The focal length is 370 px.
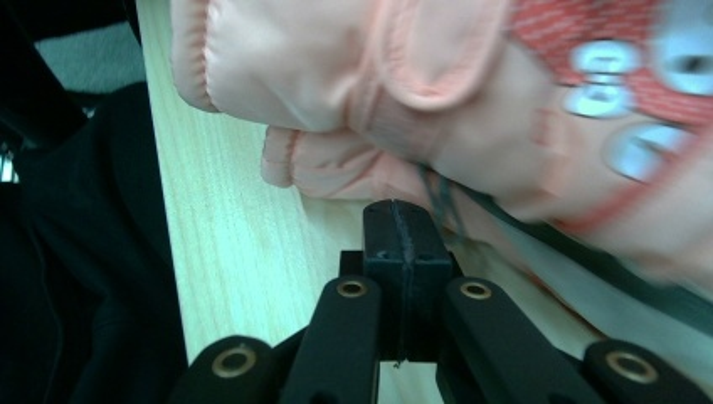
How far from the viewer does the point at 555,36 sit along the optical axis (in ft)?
0.230

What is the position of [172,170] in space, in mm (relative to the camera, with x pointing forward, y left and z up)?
(168, 85, 14)

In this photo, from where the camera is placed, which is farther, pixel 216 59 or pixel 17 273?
pixel 17 273

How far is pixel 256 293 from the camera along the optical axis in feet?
0.450

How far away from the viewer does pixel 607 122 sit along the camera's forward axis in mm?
72

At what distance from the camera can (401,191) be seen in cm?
11.7

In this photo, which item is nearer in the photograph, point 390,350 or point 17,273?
point 390,350

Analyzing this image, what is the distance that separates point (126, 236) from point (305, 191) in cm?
16.6

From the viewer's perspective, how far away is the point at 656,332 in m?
0.094

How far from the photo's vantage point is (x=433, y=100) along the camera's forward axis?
0.074 m

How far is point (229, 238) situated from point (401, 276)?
0.312 ft

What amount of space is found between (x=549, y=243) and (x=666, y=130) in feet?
0.164

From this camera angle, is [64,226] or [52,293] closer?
[52,293]

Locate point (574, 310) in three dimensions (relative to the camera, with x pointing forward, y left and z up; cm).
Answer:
(11.2, -6.7, -3.4)

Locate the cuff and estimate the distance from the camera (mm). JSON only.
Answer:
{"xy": [370, 76], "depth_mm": 79}

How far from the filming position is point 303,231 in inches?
5.69

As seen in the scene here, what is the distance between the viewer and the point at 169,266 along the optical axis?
0.232 meters

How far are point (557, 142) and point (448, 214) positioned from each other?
52 millimetres
